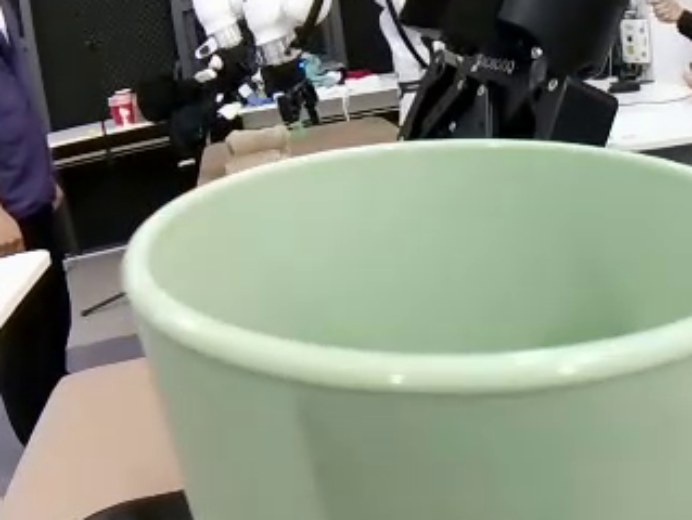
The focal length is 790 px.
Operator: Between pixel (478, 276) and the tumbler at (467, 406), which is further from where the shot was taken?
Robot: pixel (478, 276)
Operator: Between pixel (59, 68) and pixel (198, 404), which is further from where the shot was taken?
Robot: pixel (59, 68)
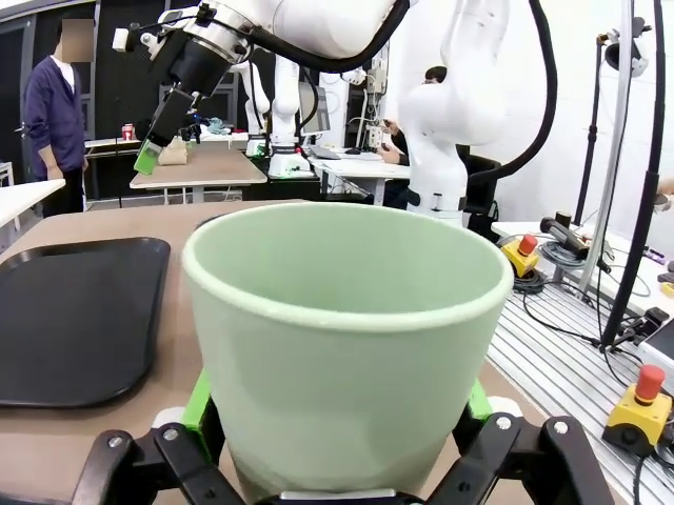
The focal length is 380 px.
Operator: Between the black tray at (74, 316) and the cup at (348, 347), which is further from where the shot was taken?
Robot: the black tray
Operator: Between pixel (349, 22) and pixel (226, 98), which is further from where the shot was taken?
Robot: pixel (226, 98)
